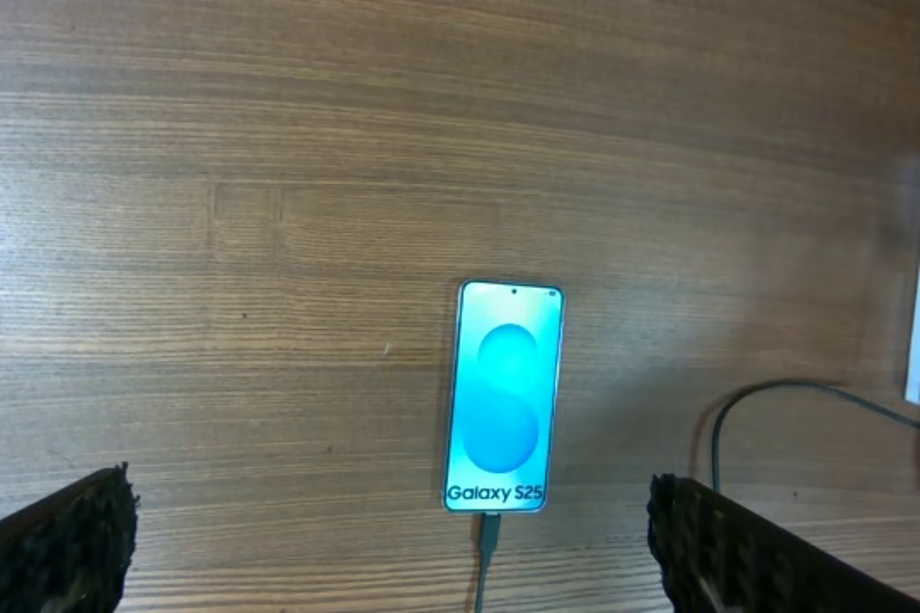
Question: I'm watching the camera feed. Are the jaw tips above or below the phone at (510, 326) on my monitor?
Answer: Below.

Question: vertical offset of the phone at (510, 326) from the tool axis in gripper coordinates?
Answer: Down 90 mm.

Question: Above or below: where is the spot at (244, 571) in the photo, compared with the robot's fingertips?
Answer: Below.

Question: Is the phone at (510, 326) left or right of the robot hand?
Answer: Right.

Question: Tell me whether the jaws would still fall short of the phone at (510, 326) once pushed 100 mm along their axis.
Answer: Yes.

